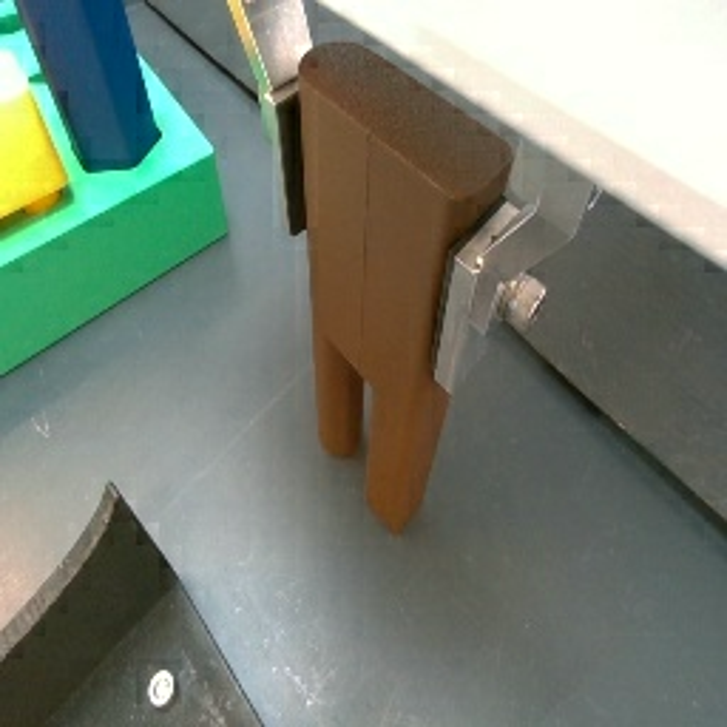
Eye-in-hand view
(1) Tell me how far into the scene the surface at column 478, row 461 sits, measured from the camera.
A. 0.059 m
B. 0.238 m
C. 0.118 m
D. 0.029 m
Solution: B. 0.238 m
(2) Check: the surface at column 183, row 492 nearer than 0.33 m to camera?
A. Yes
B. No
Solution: A. Yes
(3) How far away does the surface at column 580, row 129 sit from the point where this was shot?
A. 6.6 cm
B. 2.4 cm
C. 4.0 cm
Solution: A. 6.6 cm
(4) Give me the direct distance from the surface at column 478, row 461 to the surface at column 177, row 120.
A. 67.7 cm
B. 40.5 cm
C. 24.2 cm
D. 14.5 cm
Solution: C. 24.2 cm
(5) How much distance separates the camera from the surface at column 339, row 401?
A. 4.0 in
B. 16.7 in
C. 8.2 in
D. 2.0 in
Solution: C. 8.2 in
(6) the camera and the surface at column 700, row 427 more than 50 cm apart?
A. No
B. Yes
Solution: A. No
